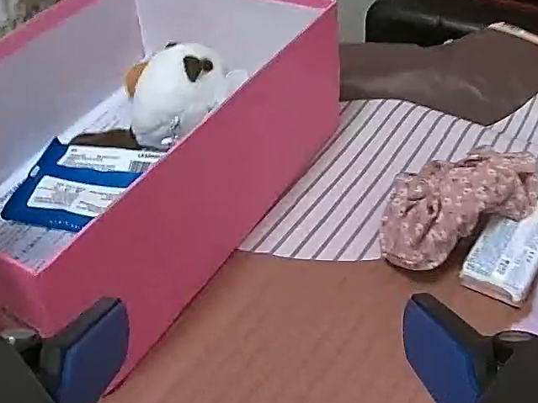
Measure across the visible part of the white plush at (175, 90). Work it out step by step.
Actual size ≈ 8.3 cm
Edge pixels: (133, 130), (215, 53)
Apparent size = √((215 - 133)² + (130 - 53)²) = 112 px
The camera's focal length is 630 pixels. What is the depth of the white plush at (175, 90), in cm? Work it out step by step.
Depth = focal length × actual size / apparent size = 630 × 8.3 / 112 = 46.7 cm
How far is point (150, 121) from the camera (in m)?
0.45
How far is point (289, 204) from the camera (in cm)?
43.3
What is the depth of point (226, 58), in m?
0.52
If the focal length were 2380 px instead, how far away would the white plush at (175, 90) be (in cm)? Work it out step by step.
Depth = focal length × actual size / apparent size = 2380 × 8.3 / 112 = 176.4 cm
